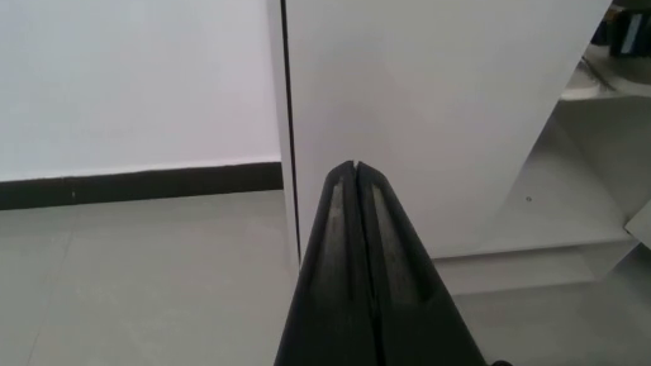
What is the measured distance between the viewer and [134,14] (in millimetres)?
454

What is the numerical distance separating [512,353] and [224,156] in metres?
0.48

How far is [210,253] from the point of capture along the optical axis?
1.934 feet

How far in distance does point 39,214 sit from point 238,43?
42.2cm

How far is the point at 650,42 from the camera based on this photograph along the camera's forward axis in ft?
1.06

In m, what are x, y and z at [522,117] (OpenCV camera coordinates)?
(0.155, -0.052, 0.325)

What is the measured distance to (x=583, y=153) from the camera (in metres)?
0.57

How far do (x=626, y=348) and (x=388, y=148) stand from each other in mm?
473

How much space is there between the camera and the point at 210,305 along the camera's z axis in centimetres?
54.5

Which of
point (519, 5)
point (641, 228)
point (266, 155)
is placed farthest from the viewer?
point (266, 155)

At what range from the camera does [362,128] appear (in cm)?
31.0

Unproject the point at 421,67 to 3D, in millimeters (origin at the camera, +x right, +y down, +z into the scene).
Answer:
(64, -78, 279)

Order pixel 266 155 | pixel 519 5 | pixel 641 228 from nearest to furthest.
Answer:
pixel 519 5, pixel 641 228, pixel 266 155

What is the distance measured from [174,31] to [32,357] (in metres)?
0.44

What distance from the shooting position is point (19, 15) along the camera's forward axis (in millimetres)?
441

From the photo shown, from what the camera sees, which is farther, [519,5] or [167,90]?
[167,90]

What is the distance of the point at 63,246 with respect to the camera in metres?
0.59

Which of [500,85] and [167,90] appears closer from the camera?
[500,85]

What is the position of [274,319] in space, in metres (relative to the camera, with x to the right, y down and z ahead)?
(-0.069, 0.181, 0.537)

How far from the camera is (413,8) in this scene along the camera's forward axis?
24.8 centimetres

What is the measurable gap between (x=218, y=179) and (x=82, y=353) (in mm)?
292

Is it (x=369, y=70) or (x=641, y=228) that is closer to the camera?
(x=369, y=70)

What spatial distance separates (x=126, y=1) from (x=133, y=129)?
174 mm
